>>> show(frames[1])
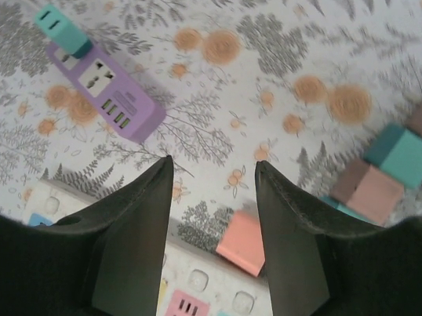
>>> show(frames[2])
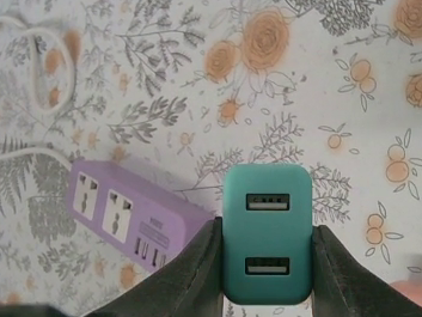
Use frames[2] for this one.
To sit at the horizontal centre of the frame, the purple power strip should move right.
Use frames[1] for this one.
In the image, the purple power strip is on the left.
